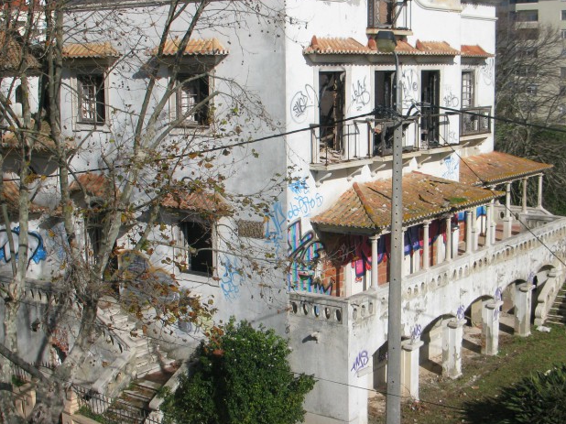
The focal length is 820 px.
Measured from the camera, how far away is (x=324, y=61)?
17.6 m

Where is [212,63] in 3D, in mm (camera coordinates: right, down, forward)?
(-1467, -3138, 17611)

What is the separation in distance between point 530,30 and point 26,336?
37.9 meters

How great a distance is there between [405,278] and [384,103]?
510cm

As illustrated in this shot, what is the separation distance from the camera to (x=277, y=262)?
664 inches

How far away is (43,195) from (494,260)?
11.8 metres

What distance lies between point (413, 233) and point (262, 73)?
269 inches

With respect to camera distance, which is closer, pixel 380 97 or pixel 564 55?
pixel 380 97

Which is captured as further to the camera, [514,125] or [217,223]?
[514,125]

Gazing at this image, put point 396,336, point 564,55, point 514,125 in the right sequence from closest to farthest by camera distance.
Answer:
1. point 396,336
2. point 514,125
3. point 564,55

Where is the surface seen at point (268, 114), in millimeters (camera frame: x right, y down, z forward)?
(-281, -1991, 16945)

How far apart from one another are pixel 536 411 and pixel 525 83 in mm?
23879

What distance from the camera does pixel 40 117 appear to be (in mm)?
14123

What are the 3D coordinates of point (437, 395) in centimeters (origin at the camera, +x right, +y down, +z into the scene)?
(359, 426, 1871)

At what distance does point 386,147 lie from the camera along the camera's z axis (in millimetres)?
19913

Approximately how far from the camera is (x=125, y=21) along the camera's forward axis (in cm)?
1848

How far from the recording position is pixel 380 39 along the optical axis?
9377 millimetres

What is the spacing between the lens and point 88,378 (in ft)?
61.0

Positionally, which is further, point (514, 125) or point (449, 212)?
point (514, 125)

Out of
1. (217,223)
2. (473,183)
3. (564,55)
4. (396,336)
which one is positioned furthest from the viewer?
(564,55)

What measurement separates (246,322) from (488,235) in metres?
8.01

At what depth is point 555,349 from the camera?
21.8m

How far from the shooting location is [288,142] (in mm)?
16864
